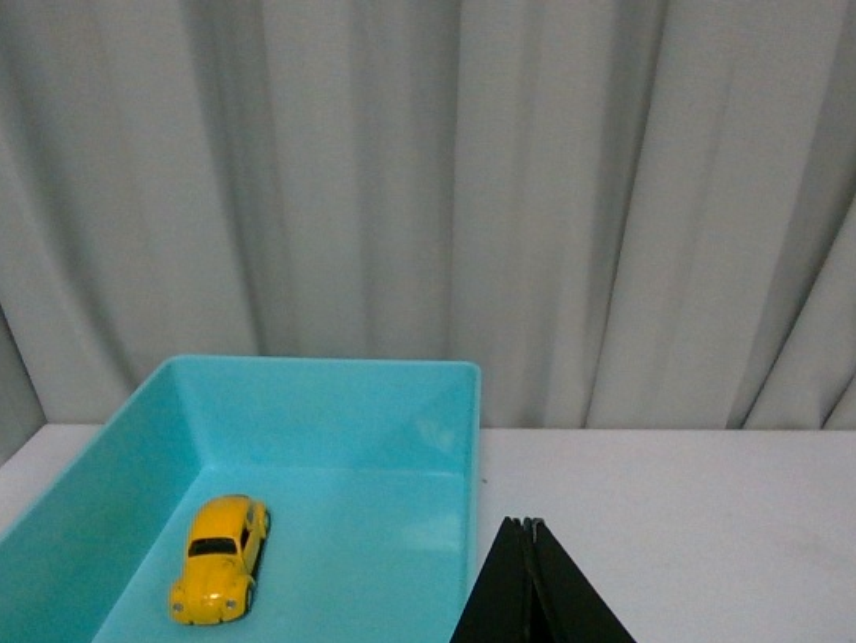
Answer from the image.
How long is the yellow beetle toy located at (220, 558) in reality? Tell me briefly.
Maybe 9.0 cm.

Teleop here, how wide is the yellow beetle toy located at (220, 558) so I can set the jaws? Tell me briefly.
Somewhere near 4.5 cm.

